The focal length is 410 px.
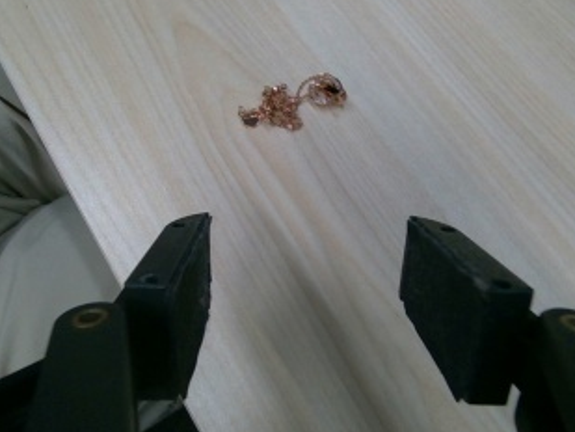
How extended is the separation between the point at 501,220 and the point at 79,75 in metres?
0.166

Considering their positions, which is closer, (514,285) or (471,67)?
(514,285)

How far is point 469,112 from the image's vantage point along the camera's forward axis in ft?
0.487

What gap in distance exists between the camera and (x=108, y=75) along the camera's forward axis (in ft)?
0.511

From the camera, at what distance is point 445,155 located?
14.6cm

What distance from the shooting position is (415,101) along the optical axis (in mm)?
150

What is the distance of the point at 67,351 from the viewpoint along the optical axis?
0.057 metres

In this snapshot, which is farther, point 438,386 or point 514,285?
point 438,386

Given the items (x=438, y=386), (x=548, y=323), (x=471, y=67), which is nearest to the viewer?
(x=548, y=323)

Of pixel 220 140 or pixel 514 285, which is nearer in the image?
pixel 514 285

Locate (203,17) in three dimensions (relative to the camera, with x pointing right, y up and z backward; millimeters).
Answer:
(-34, 80, -160)

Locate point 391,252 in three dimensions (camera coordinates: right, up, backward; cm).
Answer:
(3.5, -1.2, -13.9)

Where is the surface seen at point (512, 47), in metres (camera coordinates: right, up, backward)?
(0.083, 0.063, -0.153)

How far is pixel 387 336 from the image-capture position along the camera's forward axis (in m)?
0.134

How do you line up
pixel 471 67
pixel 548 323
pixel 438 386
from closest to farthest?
pixel 548 323 → pixel 438 386 → pixel 471 67

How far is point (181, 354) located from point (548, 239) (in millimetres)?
126

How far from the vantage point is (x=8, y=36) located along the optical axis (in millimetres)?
160

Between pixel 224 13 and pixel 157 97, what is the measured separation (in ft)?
0.144

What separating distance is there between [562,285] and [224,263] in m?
0.112

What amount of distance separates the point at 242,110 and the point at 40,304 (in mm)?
169

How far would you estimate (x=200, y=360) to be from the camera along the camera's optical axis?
0.437 feet

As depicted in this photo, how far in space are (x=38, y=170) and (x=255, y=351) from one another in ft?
0.760

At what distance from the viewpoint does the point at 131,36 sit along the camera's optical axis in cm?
15.9
